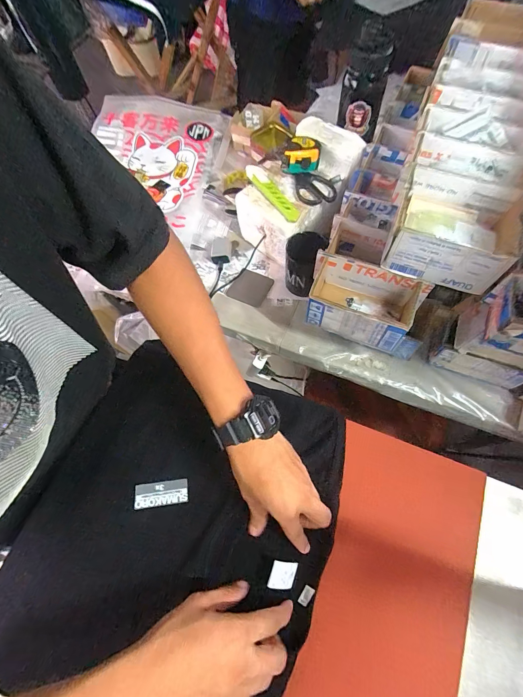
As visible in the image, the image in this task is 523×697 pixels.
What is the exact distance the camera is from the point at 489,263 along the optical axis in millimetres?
386

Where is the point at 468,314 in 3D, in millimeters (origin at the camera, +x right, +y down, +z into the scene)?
(334, -52, 476)

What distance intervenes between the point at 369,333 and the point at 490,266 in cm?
17.2

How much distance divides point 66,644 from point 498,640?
0.462m

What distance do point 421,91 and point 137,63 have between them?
5.124 feet

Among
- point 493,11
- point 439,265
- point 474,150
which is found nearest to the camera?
point 439,265

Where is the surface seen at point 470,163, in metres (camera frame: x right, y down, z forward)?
(0.316, -0.276, 0.462)

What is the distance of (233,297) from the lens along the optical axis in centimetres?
64.8

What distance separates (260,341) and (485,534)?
1.488ft

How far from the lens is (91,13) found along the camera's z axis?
1.299 m

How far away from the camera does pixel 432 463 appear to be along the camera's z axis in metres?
0.361

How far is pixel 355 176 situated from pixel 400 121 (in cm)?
21.1

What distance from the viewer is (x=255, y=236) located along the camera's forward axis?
0.671 metres

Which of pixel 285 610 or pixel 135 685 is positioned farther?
pixel 285 610

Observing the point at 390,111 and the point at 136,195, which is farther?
the point at 390,111

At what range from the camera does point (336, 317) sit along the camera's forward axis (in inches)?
18.38

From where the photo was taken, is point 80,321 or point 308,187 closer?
point 80,321

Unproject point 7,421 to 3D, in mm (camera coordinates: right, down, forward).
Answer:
(-213, 64, 265)

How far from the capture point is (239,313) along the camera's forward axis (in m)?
0.633

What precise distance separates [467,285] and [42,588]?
26.05 inches

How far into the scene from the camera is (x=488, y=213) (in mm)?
460

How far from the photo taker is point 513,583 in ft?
1.047

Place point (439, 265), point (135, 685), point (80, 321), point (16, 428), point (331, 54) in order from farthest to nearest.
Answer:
1. point (331, 54)
2. point (439, 265)
3. point (80, 321)
4. point (16, 428)
5. point (135, 685)
